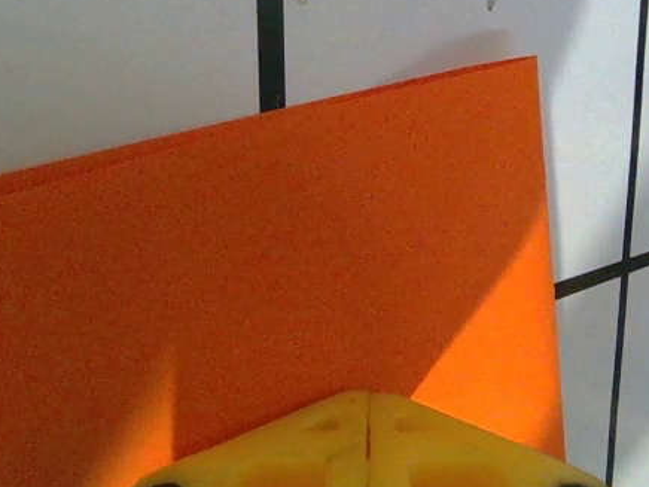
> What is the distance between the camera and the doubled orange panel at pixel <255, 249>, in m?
0.075
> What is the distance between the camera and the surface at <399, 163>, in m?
0.087
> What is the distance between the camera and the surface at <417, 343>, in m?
0.096
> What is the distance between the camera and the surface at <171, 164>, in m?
0.068
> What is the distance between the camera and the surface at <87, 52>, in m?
0.063
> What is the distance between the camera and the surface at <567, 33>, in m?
0.112
